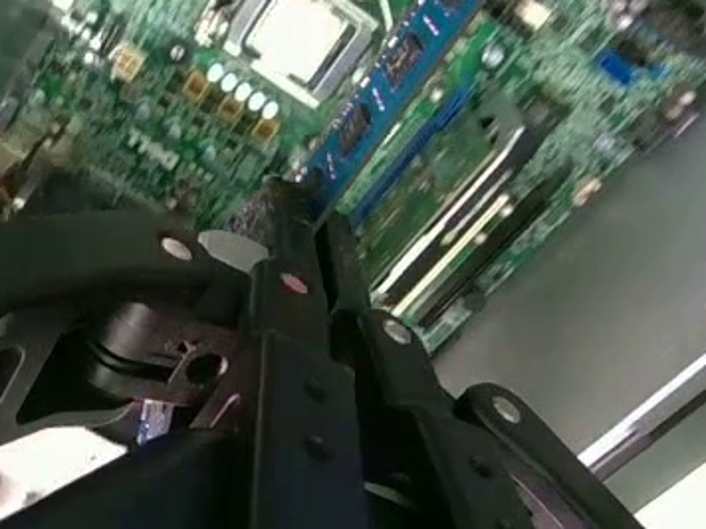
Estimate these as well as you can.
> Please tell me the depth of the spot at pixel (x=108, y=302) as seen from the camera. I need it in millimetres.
Its depth is about 102 mm.
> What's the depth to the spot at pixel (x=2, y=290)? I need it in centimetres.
The depth is 8.5 cm.
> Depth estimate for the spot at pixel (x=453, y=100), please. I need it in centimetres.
I'd say 34.8 cm.
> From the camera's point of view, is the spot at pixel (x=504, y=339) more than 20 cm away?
Yes.
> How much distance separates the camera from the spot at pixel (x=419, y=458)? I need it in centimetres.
Its depth is about 10.0 cm.
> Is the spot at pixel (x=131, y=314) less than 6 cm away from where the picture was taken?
No.
